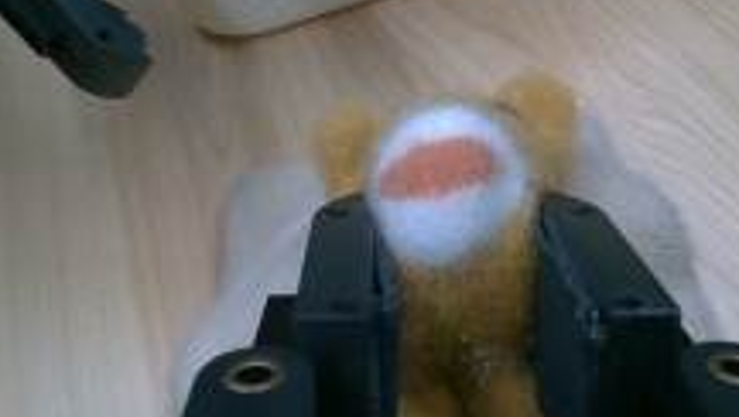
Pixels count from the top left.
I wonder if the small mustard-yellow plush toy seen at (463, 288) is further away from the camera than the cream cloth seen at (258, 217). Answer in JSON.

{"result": false}

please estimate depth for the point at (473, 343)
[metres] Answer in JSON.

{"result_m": 0.096}

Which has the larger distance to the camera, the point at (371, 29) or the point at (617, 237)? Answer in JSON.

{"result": "point at (371, 29)"}

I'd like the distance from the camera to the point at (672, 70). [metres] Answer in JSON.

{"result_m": 0.285}

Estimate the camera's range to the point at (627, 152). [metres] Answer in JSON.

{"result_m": 0.264}

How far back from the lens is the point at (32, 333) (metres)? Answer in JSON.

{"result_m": 0.254}

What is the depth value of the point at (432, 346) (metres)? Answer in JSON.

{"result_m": 0.097}

